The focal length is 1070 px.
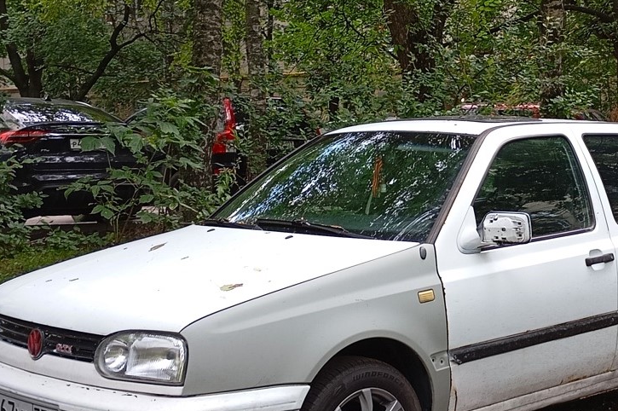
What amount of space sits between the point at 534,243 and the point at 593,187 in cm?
65

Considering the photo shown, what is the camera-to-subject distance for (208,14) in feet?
29.3

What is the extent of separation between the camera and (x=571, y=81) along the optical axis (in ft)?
36.7

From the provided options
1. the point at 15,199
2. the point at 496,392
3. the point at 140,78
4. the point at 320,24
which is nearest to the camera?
the point at 496,392

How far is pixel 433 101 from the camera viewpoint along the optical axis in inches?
366

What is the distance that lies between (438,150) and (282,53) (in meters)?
15.5

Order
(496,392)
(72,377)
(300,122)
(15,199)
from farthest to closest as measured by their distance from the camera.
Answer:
(300,122) > (15,199) > (496,392) > (72,377)

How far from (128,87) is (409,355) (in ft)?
72.1

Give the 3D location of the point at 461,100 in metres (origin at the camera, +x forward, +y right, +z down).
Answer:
(9.61, 1.38, -0.95)

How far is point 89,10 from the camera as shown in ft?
73.8

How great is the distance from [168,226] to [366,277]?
344cm

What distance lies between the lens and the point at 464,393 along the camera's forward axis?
183 inches

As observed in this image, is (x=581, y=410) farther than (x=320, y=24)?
No

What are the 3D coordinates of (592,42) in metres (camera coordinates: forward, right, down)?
(15.76, 4.22, -2.43)

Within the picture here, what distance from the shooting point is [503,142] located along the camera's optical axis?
204 inches

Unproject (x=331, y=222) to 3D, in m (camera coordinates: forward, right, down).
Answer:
(4.98, 0.10, 0.08)

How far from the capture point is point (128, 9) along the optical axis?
2446 cm

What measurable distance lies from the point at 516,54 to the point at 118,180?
13.8 ft

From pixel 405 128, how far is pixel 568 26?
27.6 ft

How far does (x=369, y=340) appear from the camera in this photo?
4416 mm

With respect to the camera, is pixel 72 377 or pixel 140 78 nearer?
pixel 72 377

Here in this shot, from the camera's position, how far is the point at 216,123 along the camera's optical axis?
323 inches
